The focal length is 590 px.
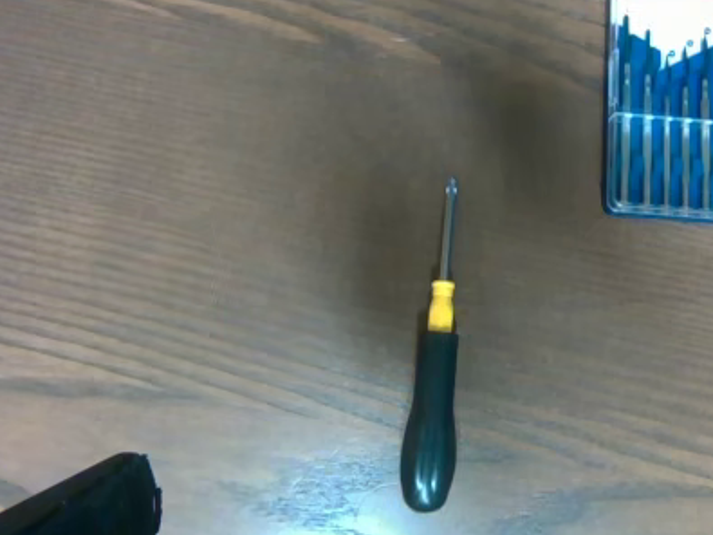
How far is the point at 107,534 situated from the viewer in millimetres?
88

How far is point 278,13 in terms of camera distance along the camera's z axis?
1.018ft

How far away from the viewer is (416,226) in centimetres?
28.1

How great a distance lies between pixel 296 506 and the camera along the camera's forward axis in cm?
26.4

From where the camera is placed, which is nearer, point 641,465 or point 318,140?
point 641,465

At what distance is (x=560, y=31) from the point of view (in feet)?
0.954

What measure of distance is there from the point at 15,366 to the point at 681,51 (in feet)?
1.158

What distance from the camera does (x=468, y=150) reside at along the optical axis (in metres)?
0.285

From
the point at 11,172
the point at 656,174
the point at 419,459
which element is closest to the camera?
the point at 419,459

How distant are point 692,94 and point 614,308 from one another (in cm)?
11.3

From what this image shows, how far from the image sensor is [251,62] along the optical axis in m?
0.307

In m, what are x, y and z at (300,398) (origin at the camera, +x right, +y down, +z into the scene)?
(-0.024, 0.060, 0.273)

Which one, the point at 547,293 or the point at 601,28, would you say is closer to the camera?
the point at 547,293

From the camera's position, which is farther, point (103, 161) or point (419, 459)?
point (103, 161)

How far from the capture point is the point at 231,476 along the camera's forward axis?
0.887 feet

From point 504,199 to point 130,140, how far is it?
0.184 m

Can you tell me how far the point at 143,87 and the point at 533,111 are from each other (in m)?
0.194

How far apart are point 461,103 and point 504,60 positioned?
0.106 feet

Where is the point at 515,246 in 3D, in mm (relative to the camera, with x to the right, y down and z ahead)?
(76, -10, 273)

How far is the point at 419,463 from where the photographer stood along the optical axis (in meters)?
0.242

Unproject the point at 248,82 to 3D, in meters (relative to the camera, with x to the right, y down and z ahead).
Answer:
(-0.052, -0.092, 0.305)

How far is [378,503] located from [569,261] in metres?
0.142

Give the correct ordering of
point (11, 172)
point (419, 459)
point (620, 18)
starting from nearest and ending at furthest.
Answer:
point (419, 459) → point (620, 18) → point (11, 172)
